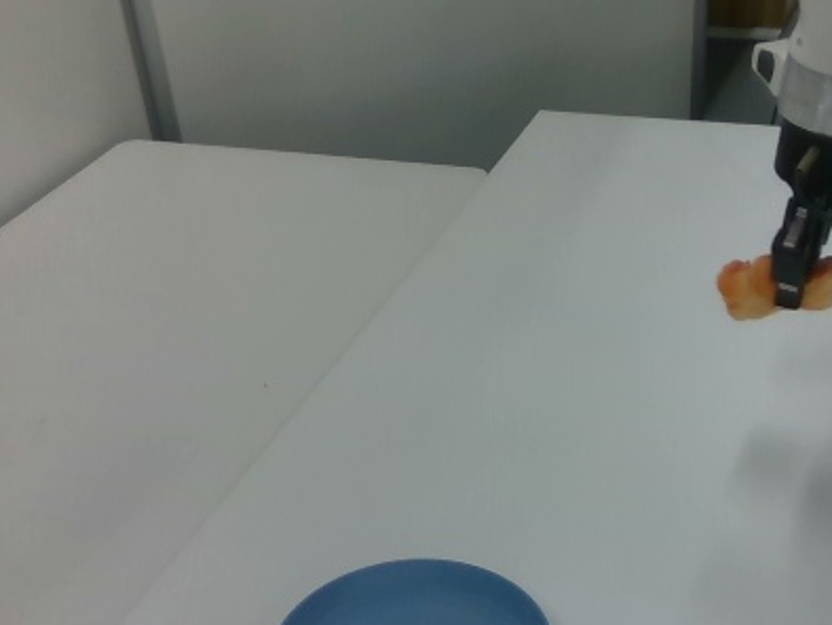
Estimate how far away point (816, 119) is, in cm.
99.4
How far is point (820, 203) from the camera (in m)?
1.05
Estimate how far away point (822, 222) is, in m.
1.07
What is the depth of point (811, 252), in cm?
109.3
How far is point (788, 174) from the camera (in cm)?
104.5
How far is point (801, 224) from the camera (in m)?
1.05
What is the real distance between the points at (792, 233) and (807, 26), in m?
0.17
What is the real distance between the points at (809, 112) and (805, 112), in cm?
0.4
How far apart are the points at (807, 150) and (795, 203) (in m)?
0.05
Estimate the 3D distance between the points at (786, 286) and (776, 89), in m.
0.18
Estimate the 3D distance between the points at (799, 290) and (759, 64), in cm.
19.7
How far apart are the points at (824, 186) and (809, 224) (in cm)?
3.5
